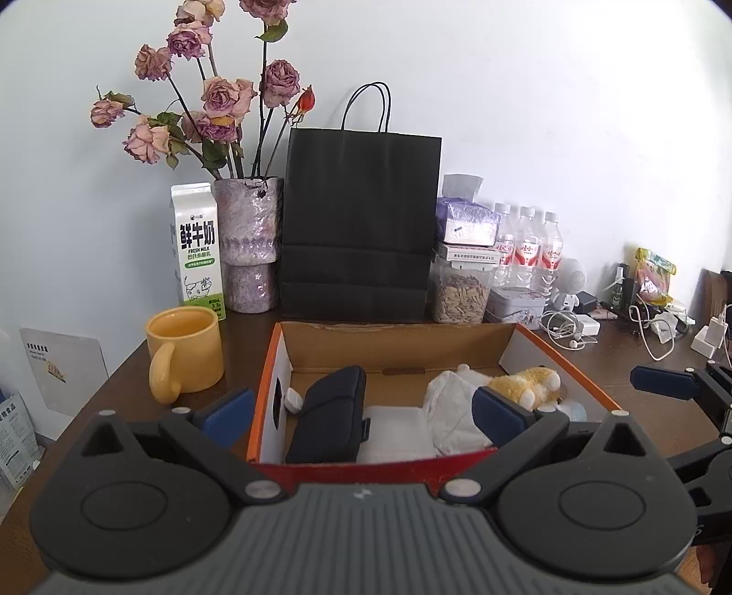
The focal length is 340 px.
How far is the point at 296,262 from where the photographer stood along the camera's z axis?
575mm

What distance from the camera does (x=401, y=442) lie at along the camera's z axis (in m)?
0.268

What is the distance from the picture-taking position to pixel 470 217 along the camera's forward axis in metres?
0.533

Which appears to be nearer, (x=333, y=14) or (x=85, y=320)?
(x=333, y=14)

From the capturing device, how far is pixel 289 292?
592mm

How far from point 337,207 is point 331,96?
0.788 feet

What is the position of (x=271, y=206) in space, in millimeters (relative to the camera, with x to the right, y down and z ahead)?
(-155, -166, 543)

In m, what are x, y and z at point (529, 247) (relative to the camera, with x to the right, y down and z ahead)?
(0.347, -0.121, 0.649)

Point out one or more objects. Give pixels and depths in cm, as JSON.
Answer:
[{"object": "crumpled white bag", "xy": [451, 409], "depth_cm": 32.1}, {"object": "white flat container", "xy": [395, 433], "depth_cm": 27.9}, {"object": "yellow plush toy", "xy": [525, 384], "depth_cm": 30.4}, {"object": "dark zip case", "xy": [327, 414], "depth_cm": 29.3}, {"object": "brown desk", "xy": [123, 384], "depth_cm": 35.6}, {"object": "yellow mug", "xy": [185, 352], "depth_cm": 34.4}]

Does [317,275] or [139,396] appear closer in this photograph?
[139,396]

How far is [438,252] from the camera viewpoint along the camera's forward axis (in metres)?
0.561

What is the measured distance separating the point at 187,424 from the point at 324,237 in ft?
1.652

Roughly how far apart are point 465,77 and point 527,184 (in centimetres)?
26.5

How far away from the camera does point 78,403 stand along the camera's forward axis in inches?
31.16

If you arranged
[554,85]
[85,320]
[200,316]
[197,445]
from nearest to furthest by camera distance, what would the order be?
[197,445], [200,316], [554,85], [85,320]

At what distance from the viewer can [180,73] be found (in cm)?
51.6

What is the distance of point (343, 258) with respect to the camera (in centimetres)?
57.5

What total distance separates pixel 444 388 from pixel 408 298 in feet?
0.881
